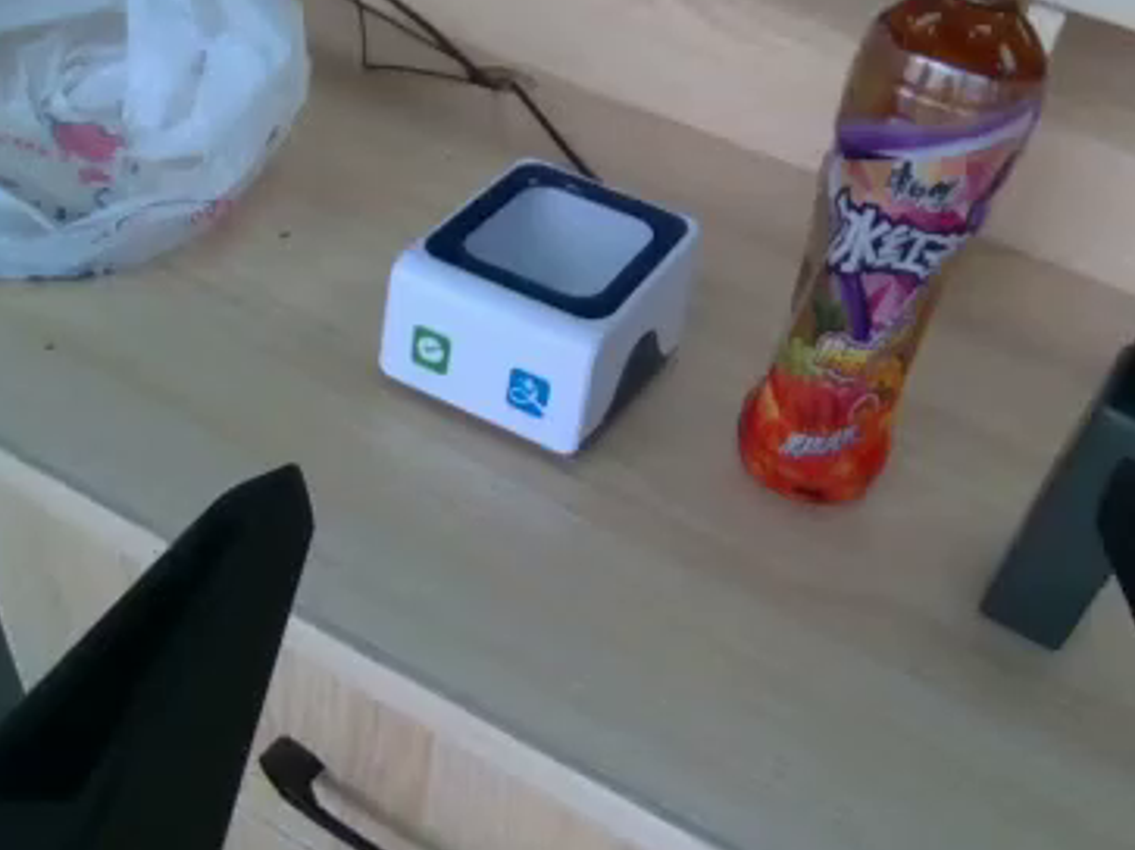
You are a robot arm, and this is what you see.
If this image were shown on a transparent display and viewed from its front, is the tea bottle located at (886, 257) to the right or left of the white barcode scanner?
Right
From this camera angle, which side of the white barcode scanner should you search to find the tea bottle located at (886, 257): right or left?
Right
